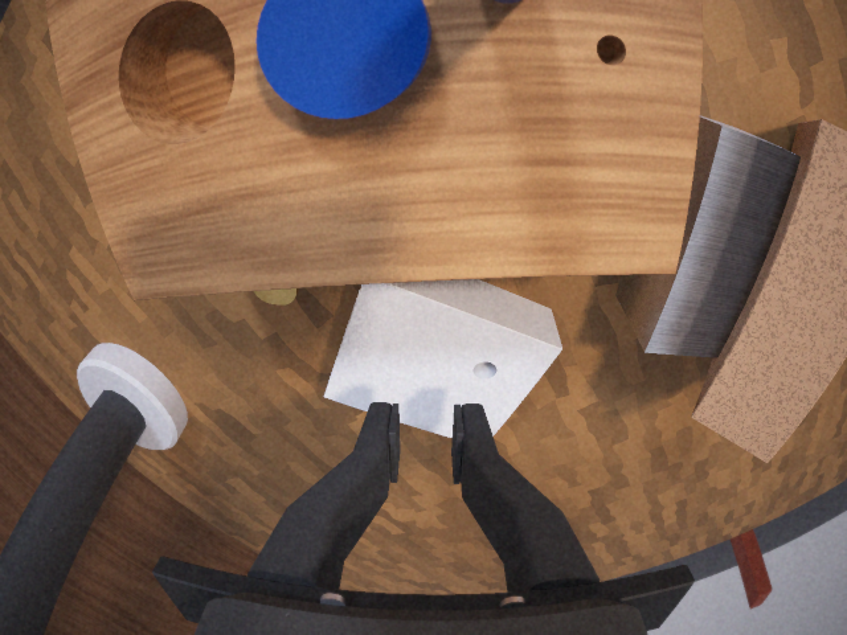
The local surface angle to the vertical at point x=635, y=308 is 0 degrees.
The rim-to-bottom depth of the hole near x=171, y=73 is 2.1 cm.
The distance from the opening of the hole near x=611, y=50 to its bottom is 0.7 cm.
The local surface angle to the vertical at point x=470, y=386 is 90 degrees.
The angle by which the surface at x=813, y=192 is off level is 40 degrees.
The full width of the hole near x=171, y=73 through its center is 3.6 cm.
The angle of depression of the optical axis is 54 degrees.
